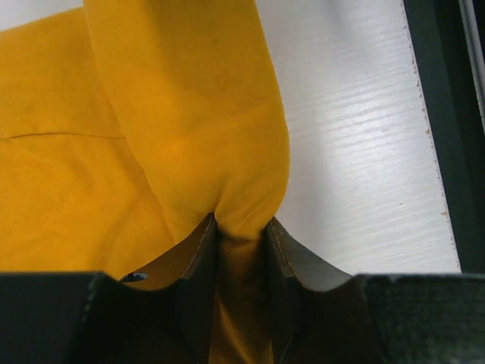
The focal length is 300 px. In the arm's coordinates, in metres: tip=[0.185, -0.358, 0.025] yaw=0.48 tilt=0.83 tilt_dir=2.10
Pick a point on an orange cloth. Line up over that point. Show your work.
Orange cloth: pixel (142, 117)
Going straight down, the gripper lands at: (240, 221)
Error right in the image ≈ -0.045 m
Error up in the image ≈ 0.049 m
Image right, in the arm's axes = (cos(yaw), sin(yaw)) = (cos(0.48), sin(0.48)) = (0.887, 0.462)
Image up, in the arm's axes = (-sin(yaw), cos(yaw)) = (-0.462, 0.887)
Move = error right × image right + error up × image up = -0.045 × (0.887, 0.462) + 0.049 × (-0.462, 0.887) = (-0.063, 0.023) m
New position = tip + move = (0.185, -0.358) + (-0.063, 0.023) = (0.122, -0.335) m
Distance to move = √((-0.063)² + 0.023²) = 0.067 m
Lined up before the move (within 0.02 m)? 0.067 ≥ 0.02, so no
